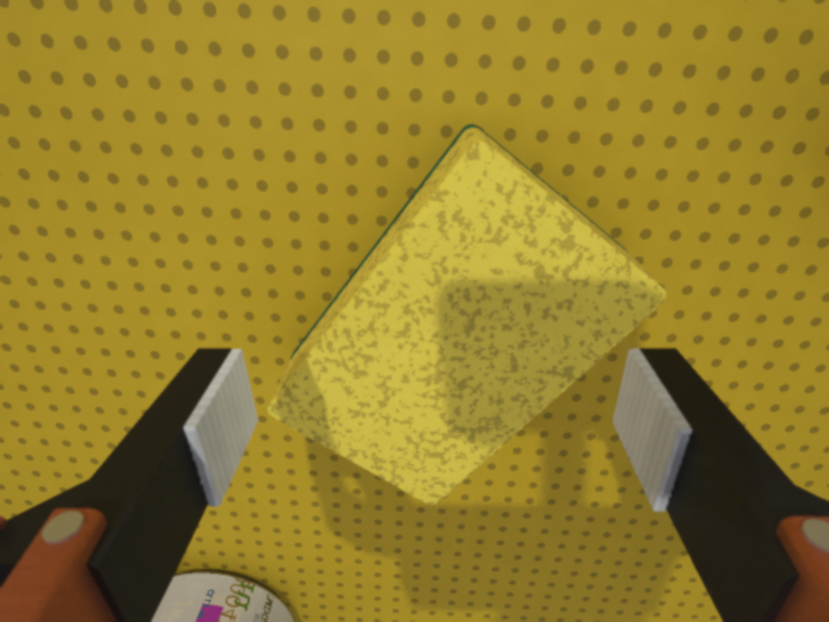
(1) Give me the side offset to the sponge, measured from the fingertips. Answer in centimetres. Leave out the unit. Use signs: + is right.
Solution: +0.8
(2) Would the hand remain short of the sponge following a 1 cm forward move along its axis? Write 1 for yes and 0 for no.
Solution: 1
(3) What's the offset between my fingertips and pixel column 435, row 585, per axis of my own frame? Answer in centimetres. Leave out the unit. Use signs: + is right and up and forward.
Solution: (+0.4, -15.9, +5.4)
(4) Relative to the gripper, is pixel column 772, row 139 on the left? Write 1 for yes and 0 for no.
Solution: 0
